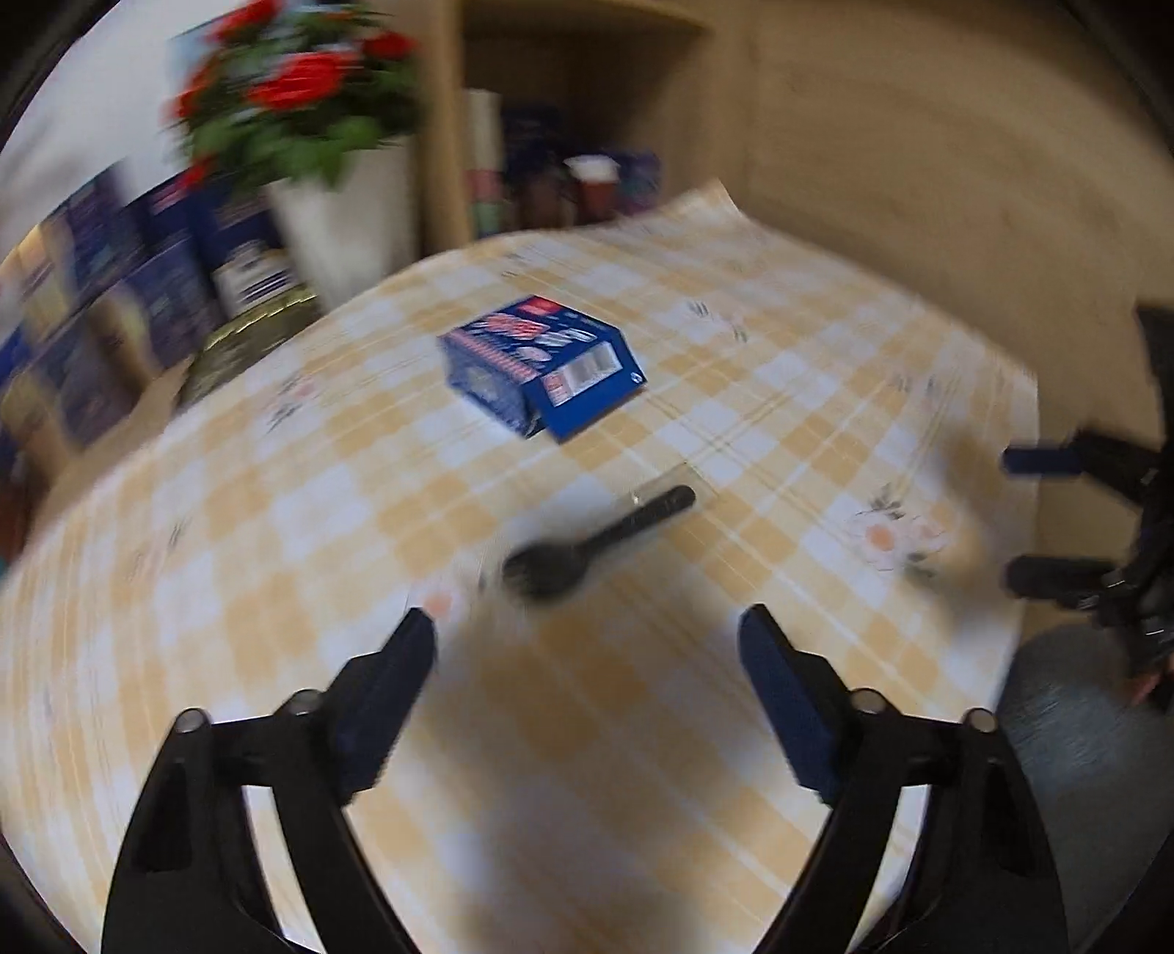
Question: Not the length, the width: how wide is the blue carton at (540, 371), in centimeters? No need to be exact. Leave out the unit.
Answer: 10

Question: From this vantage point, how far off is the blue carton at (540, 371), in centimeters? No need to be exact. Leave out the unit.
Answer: 23

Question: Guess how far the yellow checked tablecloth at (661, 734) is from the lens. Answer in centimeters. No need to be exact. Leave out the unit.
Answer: 15

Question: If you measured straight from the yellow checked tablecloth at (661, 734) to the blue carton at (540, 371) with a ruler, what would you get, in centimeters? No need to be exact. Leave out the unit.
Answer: 18

